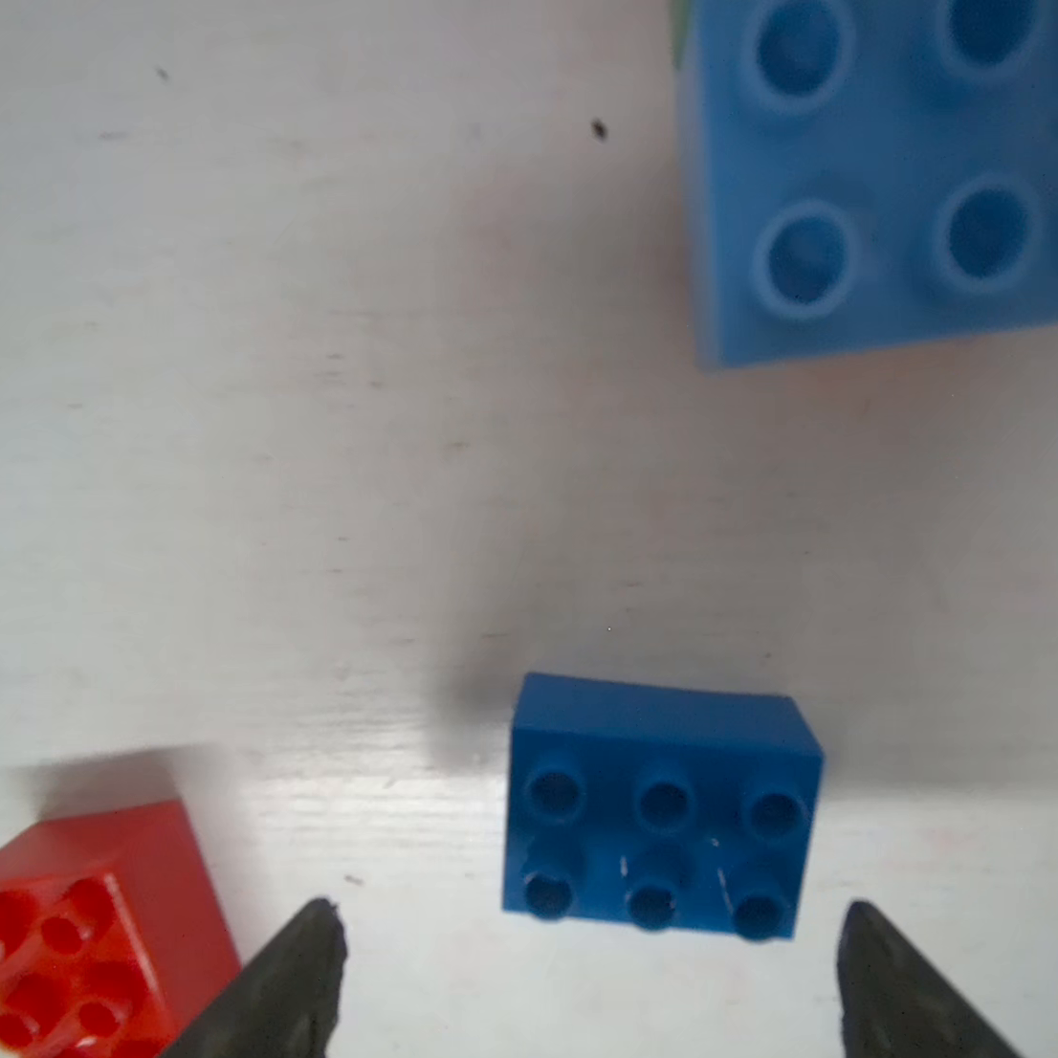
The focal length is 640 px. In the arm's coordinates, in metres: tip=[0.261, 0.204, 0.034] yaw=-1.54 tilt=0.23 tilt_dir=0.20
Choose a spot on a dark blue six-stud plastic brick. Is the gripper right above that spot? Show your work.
Dark blue six-stud plastic brick: pixel (656, 806)
Spot straight below the gripper: (581, 904)
Gap right in the image: about 0.011 m
Gap up in the image: about 0.015 m
Image right, in the arm's axes = (cos(yaw), sin(yaw)) = (cos(-1.54), sin(-1.54)) = (0.031, -1.000)
Image up, in the arm's axes = (-sin(yaw), cos(yaw)) = (1.000, 0.031)
Move = gap right * image right + gap up * image up = 0.011 * (0.031, -1.000) + 0.015 * (1.000, 0.031) = (0.015, -0.011) m
New position = tip + move = (0.261, 0.204) + (0.015, -0.011) = (0.276, 0.193) m
Distance to move = sqrt(0.015^2 + (-0.011)^2) = 0.019 m
Lined up (within 0.02 m)? 0.019 < 0.02, so yes
